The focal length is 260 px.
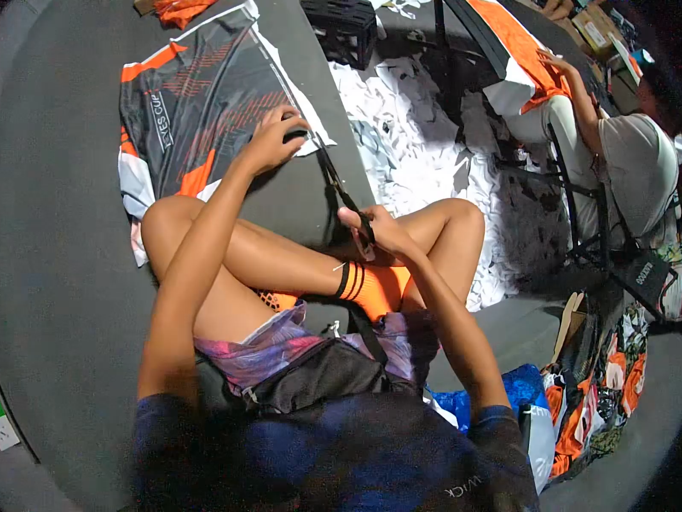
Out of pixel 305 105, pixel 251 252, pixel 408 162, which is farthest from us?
pixel 408 162

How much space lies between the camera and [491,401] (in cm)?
27.8

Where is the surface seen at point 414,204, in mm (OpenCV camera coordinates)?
(246, -170, 838)

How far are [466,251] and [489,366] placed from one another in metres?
0.23

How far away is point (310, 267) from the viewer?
1.371 feet

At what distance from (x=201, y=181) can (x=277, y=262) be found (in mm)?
228

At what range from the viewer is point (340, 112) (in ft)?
1.61

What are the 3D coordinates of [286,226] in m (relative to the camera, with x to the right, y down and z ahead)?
(-0.099, -0.055, 0.474)

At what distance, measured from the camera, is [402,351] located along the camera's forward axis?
0.43 metres

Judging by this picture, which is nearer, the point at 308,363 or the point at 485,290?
the point at 308,363

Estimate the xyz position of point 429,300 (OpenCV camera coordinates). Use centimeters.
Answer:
(13.9, 6.9, 38.8)

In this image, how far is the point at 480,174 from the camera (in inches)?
36.52

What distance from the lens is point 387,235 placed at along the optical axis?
1.251 ft

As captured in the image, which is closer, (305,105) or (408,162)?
(305,105)

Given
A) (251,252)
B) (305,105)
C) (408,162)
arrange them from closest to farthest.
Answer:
(251,252) → (305,105) → (408,162)

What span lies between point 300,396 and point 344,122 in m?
0.52

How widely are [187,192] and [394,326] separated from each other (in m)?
0.45

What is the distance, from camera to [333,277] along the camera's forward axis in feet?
1.43

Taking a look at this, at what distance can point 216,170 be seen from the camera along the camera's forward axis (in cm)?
43.6

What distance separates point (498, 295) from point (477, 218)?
62.6 cm

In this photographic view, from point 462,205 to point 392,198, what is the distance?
36.8 cm

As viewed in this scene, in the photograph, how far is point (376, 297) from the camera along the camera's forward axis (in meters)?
0.46

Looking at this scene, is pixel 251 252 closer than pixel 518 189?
Yes
